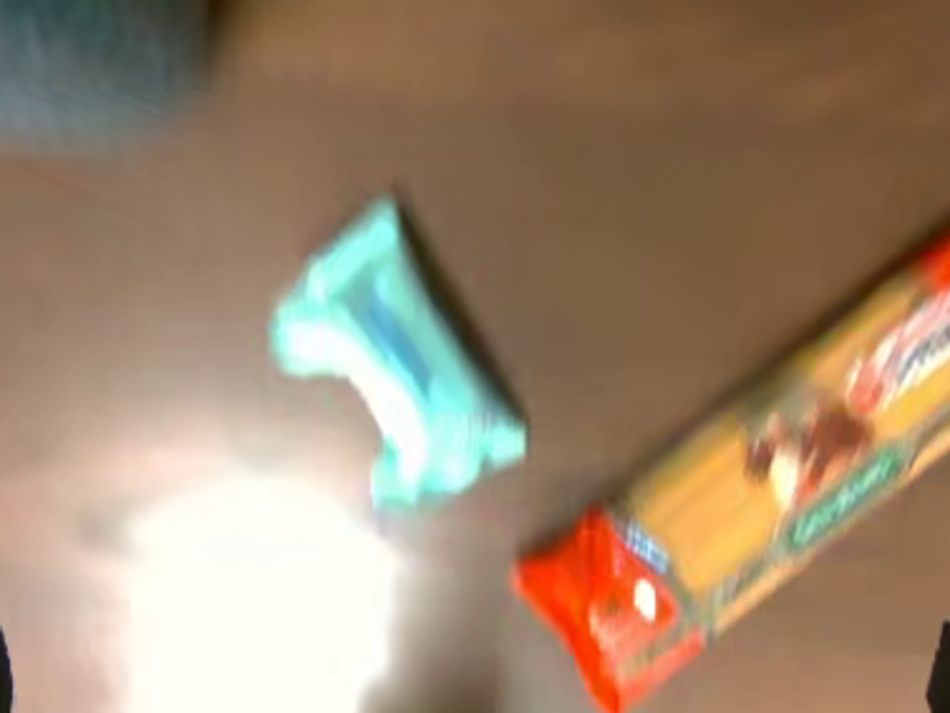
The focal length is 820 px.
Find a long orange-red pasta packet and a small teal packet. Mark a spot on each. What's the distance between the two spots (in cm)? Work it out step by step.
Long orange-red pasta packet: at (825, 444), depth ≈ 38.3 cm
Small teal packet: at (401, 361), depth ≈ 35.9 cm
Difference in the image plane ≈ 20.0 cm
Depth difference = 38.3 - 35.9 = 2.4 cm
Distance = √(difference in the image plane² + depth difference²) = √(20.0² + 2.4²) = 20.1 cm
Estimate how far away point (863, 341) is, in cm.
38.4
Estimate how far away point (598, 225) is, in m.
0.399
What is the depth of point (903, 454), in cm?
38.7
